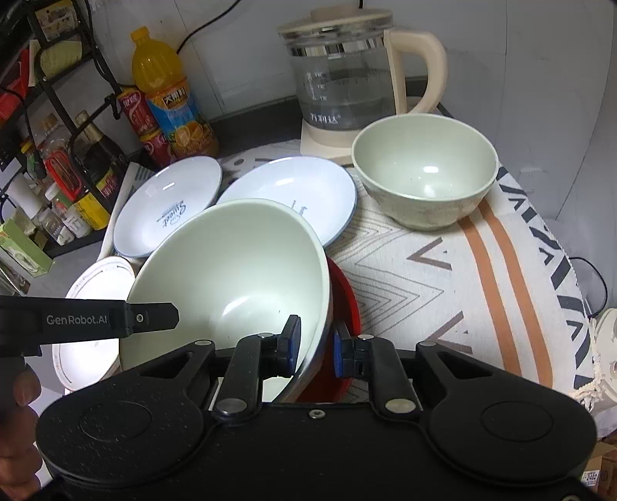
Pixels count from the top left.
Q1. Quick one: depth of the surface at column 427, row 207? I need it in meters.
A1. Approx. 0.233 meters

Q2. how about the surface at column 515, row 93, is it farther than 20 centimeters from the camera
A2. Yes

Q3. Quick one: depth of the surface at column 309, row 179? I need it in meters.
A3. Approx. 0.360 meters

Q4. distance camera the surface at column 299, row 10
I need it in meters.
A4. Approx. 0.346 meters

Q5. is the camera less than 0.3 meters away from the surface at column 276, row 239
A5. Yes

